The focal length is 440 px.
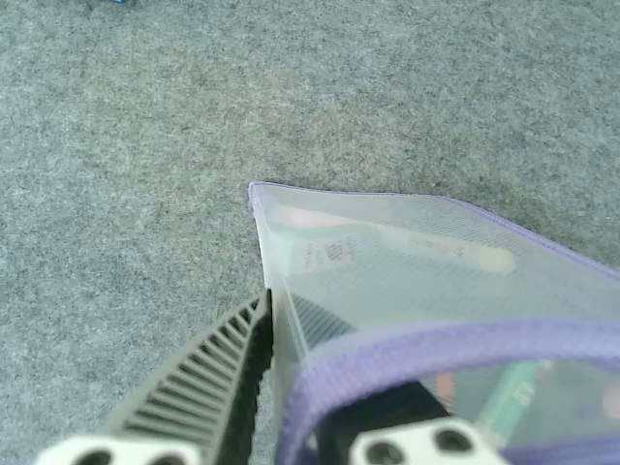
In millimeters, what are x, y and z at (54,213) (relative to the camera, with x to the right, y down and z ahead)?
(-157, -12, 273)

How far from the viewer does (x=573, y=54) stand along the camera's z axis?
31.8 centimetres

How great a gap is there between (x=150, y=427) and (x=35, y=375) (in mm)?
218

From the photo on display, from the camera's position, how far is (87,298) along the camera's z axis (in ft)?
0.86

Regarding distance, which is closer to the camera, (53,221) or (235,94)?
(53,221)

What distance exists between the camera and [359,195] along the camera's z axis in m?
0.28

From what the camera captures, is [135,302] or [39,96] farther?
[39,96]

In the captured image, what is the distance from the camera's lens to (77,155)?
283 millimetres

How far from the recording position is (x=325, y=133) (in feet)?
0.97

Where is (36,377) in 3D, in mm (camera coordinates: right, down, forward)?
(-155, 82, 250)

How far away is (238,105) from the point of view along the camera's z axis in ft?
0.97

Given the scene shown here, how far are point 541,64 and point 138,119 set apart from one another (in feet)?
0.93

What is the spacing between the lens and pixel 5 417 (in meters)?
0.24

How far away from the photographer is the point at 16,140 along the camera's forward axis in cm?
28.4

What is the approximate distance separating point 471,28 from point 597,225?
0.535 feet

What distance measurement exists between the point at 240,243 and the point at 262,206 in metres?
0.03

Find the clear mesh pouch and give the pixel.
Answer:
(417, 281)
